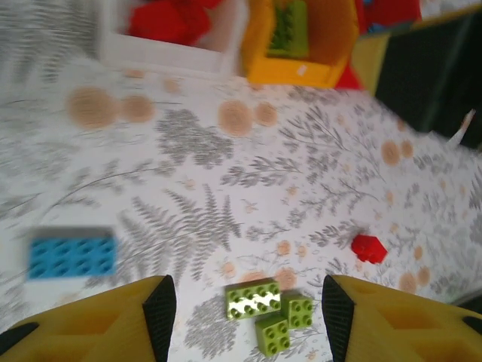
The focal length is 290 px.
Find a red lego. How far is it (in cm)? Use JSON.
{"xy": [369, 248], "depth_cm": 37.1}
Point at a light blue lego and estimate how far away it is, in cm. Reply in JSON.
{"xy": [72, 254], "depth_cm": 23.9}
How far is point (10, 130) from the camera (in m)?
0.24
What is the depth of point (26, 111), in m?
0.25
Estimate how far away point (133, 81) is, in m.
0.29
